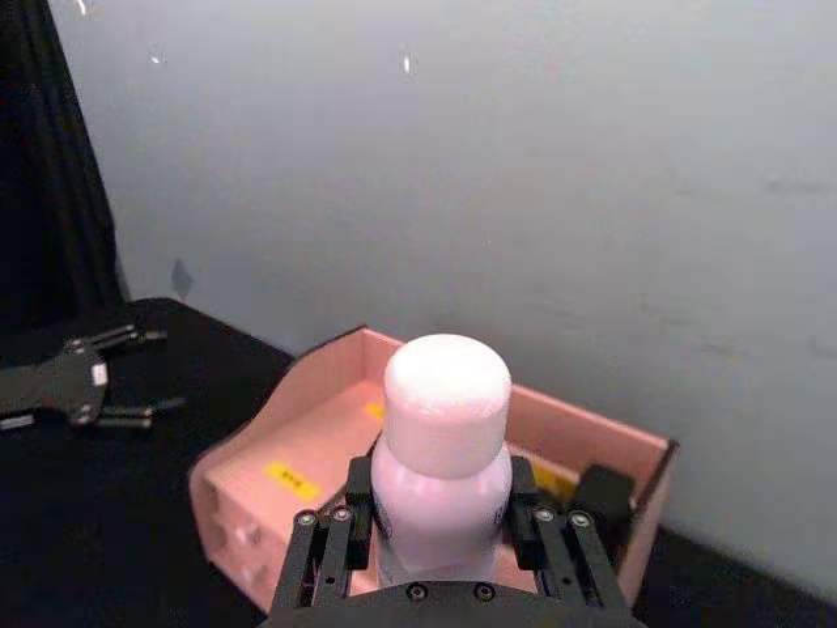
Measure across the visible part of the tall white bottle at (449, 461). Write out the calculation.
Physical size: about 3.7 cm
Opposite edges: (373, 461), (509, 461)
Size in the image = 509 - 373 = 136 px
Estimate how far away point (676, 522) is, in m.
0.442
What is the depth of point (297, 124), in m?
0.575
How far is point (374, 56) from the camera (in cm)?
48.2
